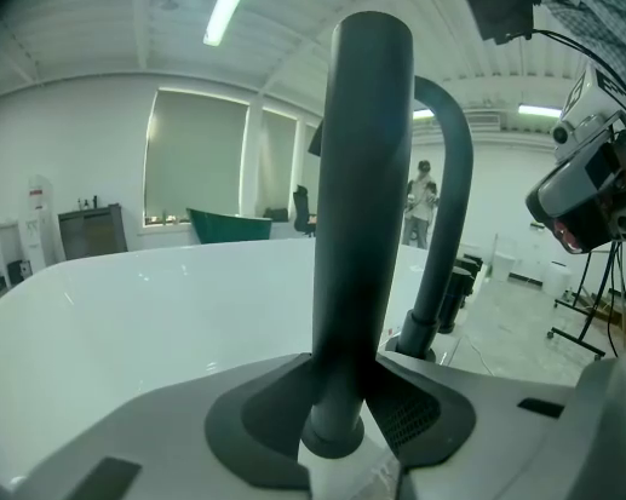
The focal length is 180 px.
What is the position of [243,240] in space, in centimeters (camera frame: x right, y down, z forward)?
(-103.6, -14.9, 270.0)

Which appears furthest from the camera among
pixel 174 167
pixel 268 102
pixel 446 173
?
pixel 268 102

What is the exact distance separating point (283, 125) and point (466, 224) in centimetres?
424.9

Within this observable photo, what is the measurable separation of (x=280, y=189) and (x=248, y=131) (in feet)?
4.088

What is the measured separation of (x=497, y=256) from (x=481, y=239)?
0.825 m

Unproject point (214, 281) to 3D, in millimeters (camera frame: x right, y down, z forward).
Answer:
(-355, 110, 624)

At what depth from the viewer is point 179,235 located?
2659 mm

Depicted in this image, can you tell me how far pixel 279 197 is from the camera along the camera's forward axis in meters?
3.636

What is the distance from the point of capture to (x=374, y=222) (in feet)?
0.234

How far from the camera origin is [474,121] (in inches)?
83.71

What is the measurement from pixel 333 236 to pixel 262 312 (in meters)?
0.744

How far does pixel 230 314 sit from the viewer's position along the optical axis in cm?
65.3

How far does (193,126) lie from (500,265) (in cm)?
551.1

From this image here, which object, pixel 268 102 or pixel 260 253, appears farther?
pixel 268 102

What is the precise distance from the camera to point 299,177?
12.389 ft

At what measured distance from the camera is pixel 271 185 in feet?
11.469

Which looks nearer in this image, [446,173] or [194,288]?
[446,173]

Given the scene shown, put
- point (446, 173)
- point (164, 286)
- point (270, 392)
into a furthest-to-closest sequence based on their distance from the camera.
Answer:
point (164, 286)
point (446, 173)
point (270, 392)

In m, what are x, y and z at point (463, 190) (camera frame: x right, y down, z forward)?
(0.121, -0.050, 0.118)

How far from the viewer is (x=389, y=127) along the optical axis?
0.072m

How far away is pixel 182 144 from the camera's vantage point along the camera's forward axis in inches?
96.33

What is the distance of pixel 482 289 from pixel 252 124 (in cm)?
449.8

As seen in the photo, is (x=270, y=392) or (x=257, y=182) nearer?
(x=270, y=392)
